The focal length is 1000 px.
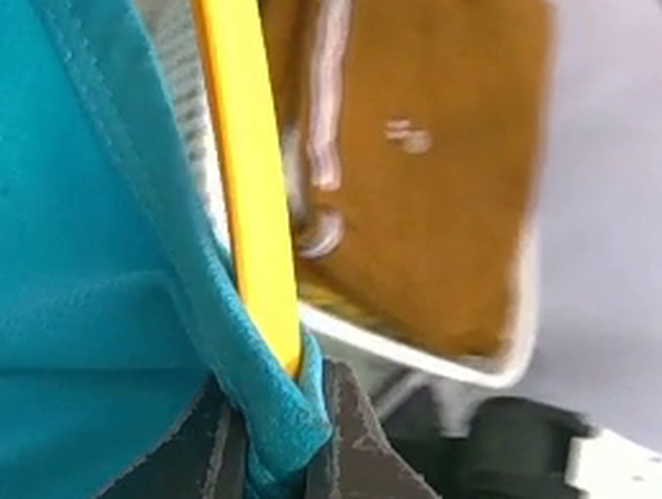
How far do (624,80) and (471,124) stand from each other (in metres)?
0.19

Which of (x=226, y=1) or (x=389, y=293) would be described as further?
(x=389, y=293)

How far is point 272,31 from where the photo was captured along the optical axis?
53.6cm

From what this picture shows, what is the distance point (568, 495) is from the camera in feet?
1.91

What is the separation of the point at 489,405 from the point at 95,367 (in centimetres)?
50.5

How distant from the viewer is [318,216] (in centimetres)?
52.6

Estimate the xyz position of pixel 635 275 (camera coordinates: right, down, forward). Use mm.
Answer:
(258, 22, 848)

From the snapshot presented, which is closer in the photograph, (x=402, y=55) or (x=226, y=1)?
(x=226, y=1)

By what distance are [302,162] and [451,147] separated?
16.7cm

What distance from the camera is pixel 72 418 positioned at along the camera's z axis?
149 millimetres

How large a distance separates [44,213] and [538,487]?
0.50 meters

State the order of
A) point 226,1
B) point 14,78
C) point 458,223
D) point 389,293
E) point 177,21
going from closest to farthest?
point 226,1, point 14,78, point 177,21, point 389,293, point 458,223

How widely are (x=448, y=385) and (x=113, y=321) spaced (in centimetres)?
61.2

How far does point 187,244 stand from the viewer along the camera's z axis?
11.8 centimetres

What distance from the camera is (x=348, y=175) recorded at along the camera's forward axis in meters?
0.56

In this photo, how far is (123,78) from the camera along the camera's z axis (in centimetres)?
12.8

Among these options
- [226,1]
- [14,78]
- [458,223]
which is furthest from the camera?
[458,223]

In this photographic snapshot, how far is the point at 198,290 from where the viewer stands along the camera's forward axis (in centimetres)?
11.5

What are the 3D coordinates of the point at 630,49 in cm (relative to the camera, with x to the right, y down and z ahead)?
(23.7, -15.8, 79.2)

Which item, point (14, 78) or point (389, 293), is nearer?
point (14, 78)

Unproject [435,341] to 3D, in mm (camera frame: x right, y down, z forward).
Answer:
(68, 60, 652)

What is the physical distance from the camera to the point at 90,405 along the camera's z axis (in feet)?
0.49
